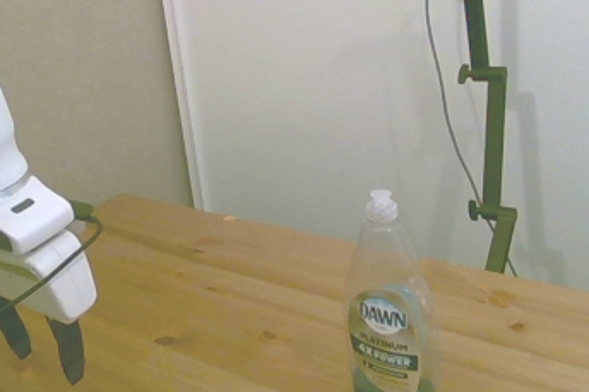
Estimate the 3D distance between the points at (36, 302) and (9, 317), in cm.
10.8
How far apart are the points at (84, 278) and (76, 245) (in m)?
0.031
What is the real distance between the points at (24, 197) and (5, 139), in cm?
5.6
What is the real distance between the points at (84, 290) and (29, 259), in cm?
5.9
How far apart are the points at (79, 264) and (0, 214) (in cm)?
8.2
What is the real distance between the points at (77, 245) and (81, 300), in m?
0.049
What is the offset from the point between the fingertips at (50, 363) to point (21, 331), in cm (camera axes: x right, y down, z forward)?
-3.6, -2.9, 1.7
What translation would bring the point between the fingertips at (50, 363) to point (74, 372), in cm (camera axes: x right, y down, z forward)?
3.3, -0.5, -3.7
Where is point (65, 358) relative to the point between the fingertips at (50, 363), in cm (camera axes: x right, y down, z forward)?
2.8, -2.4, -5.2
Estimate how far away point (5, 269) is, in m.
0.638
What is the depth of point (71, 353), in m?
0.657
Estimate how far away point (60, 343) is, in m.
0.643
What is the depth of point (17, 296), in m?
0.645
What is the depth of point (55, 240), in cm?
59.8
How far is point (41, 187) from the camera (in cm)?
62.9
